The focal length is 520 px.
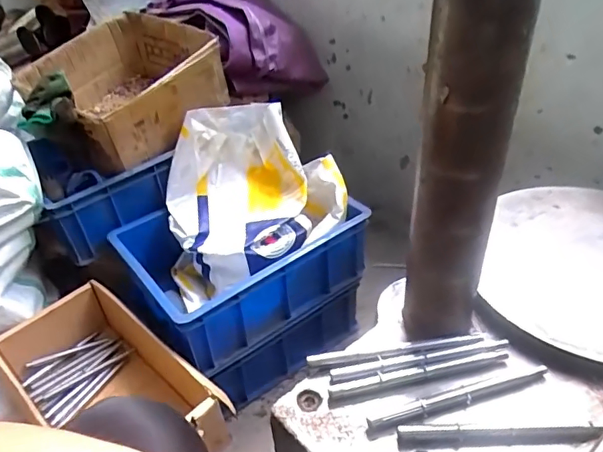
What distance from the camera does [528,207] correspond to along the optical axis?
0.613 meters

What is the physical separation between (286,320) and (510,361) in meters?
0.482

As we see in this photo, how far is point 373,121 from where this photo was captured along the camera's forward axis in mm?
1280

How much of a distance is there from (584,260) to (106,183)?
0.722 meters

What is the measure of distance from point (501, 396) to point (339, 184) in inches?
20.82

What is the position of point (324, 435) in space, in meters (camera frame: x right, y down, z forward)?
(0.019, 0.174, 0.432)

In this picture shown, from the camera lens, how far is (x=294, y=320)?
3.010ft

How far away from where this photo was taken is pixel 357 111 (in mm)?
1291

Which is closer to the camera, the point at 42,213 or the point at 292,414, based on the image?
the point at 292,414

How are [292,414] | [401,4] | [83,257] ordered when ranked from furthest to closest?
[401,4] > [83,257] > [292,414]

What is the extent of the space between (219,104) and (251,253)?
296 mm

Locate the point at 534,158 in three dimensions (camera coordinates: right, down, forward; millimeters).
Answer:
(426, -124, 976)

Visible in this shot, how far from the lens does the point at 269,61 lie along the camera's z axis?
1.081 metres

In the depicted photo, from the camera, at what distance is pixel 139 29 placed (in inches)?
40.62

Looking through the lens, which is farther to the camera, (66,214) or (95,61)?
(95,61)

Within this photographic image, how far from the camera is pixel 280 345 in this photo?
91.8 centimetres

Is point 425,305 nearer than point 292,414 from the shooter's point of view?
No

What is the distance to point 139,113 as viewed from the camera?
86.0cm

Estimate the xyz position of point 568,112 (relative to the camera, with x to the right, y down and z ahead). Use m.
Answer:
(0.458, -0.195, 0.922)

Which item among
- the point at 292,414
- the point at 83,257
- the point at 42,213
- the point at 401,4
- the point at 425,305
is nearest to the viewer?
the point at 292,414

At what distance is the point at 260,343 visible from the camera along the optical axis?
0.882 m

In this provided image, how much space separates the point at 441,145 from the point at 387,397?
0.218 meters

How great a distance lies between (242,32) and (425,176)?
744 mm
